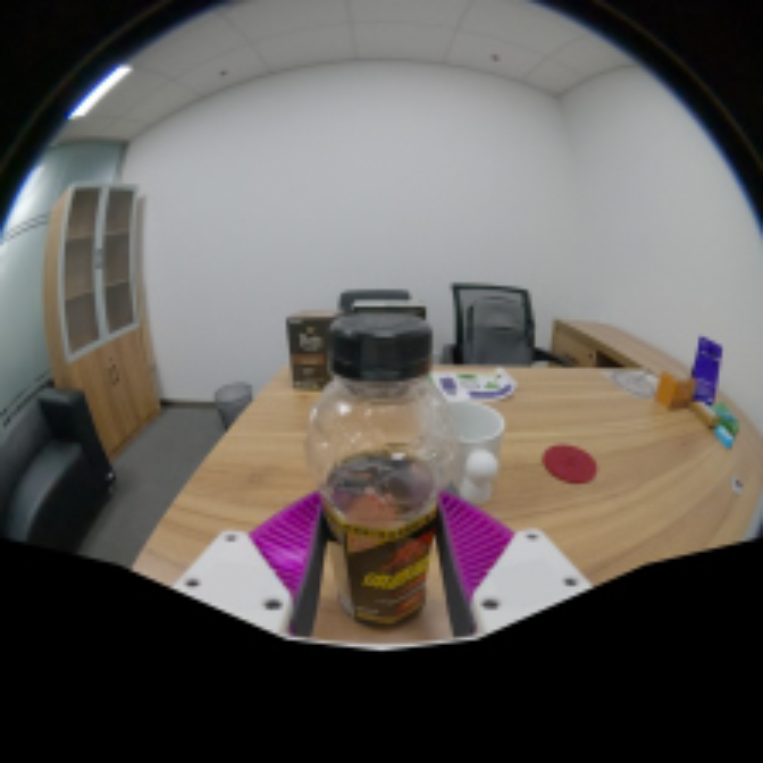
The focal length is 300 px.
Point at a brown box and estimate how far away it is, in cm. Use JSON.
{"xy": [308, 328], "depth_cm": 54.7}
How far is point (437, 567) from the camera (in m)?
0.234
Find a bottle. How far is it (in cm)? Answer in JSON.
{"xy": [379, 447], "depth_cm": 9.7}
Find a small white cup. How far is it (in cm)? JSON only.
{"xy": [478, 427], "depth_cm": 33.7}
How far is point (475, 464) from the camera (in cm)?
25.8
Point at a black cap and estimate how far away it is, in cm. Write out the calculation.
Location: (362, 345)
Opposite edges: (332, 347), (430, 347)
Apparent size = 430 − 332 = 98 px
True size ≈ 3.3 cm
Distance from the camera = focal length × true size ÷ apparent size = 300 × 3.3 ÷ 98 = 10.1 cm
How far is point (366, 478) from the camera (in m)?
0.097
